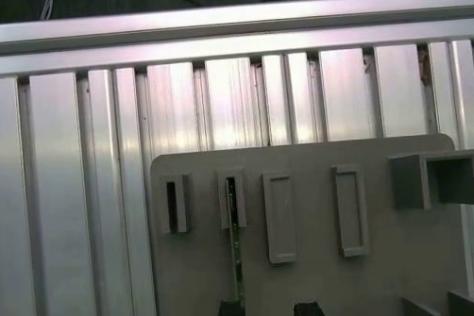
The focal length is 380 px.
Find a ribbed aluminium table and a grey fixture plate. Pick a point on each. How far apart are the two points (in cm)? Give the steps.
Ribbed aluminium table: pixel (59, 225), depth ≈ 25.0 cm
Grey fixture plate: pixel (378, 274), depth ≈ 24.9 cm
Offset across the image ≈ 21.6 cm
Depth offset = 25.0 − 24.9 = 0.1 cm
Total distance = √(offset across the image² + depth offset²) = √(21.6² + 0.1²) = 21.6 cm
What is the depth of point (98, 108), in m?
0.255
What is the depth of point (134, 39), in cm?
26.3
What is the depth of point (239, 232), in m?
0.246
